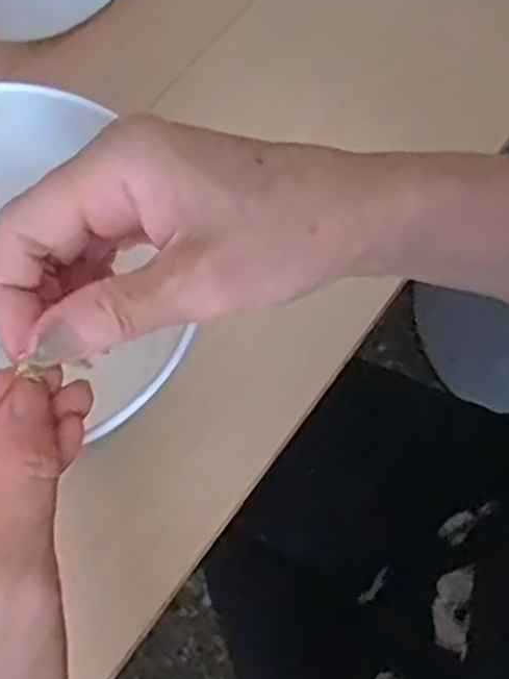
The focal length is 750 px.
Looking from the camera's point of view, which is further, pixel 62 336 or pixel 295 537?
pixel 295 537

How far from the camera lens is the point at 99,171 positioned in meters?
0.225

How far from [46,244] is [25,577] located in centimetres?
10.2

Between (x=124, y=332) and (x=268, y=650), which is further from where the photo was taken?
(x=268, y=650)

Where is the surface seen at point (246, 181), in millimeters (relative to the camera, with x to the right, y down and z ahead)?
(-3, -48, 227)

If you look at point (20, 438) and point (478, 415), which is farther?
point (478, 415)

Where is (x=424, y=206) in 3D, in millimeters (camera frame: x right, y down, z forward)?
(56, -44, 252)

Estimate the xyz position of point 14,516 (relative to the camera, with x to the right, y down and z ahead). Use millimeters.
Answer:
(-72, 52, 219)

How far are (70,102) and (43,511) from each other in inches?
6.93

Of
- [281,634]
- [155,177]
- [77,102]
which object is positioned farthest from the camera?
[281,634]

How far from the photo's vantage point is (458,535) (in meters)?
0.498

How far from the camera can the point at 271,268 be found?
231 mm

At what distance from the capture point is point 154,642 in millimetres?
1049

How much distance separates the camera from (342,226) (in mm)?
234

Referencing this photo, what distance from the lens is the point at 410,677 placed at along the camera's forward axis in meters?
0.442

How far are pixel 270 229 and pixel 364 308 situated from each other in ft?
0.558

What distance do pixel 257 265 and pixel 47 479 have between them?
9.3 centimetres

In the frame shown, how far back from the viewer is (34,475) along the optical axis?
22.5 centimetres

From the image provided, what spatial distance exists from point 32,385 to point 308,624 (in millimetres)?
363

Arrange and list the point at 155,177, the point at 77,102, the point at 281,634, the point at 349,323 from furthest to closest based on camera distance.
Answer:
the point at 281,634, the point at 349,323, the point at 77,102, the point at 155,177

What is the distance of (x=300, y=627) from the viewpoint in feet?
1.772

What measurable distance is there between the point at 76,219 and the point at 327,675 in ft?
1.327

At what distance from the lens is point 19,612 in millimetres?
212
